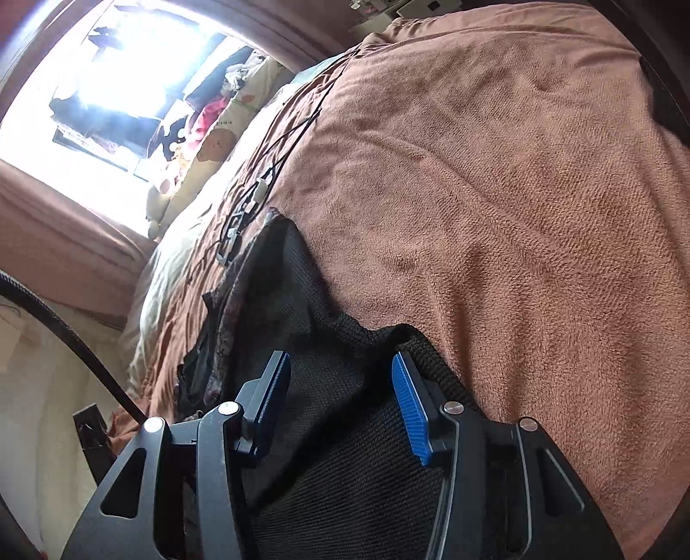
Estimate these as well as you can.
**Question:** For this image, determine the depth of the pinkish-brown blanket at [517, 215]. [m]
**Answer:** 0.118

**Question:** From this vantage point, how far off is the surface at [305, 92]? [m]
**Answer:** 0.494

**Question:** From this vantage point, how far off is the surface at [319, 474]? [m]
**Answer:** 0.150

